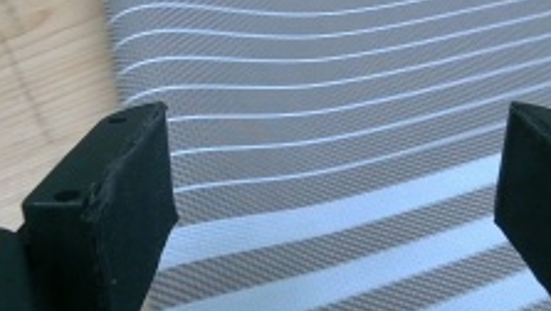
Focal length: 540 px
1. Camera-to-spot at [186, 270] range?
Roughly 18.7 centimeters from the viewpoint.
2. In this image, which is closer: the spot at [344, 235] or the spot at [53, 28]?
The spot at [344, 235] is nearer.
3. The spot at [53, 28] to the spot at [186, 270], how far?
Close to 13.0 centimeters.
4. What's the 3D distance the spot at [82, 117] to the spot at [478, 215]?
Straight line: 16.1 centimeters.
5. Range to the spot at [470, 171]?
The camera is 21.6 centimeters from the spot at [470, 171].
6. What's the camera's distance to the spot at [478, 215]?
The spot at [478, 215] sits about 20.5 centimeters away.
